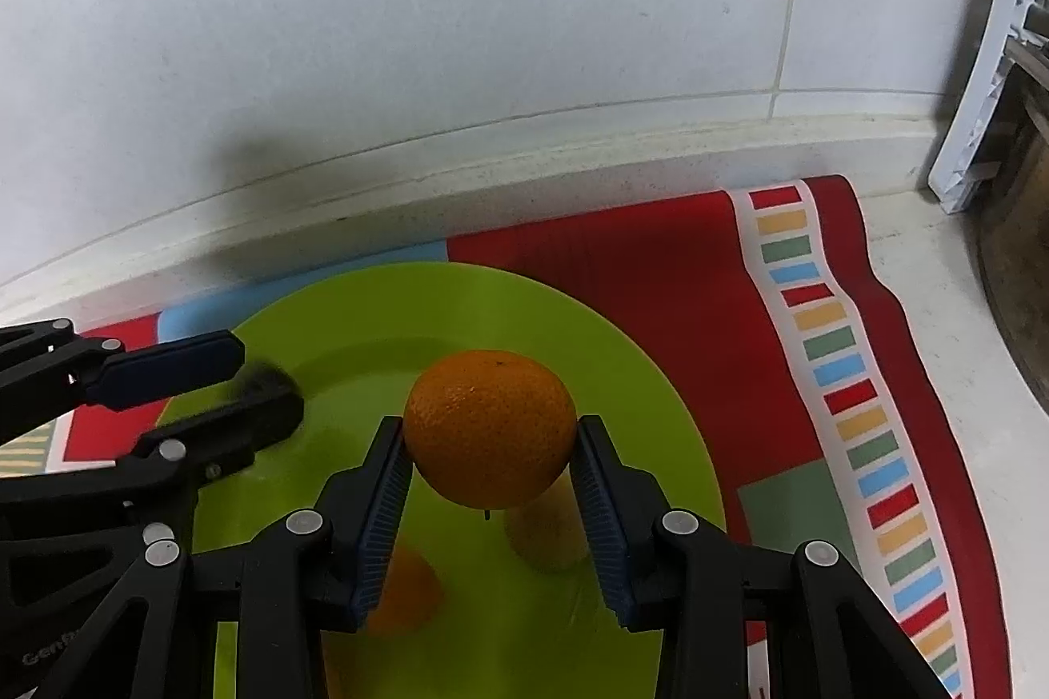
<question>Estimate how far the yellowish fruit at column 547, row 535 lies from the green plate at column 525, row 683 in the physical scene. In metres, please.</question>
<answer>0.050 metres</answer>
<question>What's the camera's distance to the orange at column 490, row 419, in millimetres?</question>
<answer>96 millimetres</answer>
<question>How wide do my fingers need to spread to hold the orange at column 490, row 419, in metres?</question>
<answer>0.037 metres</answer>
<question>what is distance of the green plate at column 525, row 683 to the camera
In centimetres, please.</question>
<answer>11.4 centimetres</answer>
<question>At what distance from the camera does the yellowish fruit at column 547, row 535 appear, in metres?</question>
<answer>0.129 metres</answer>
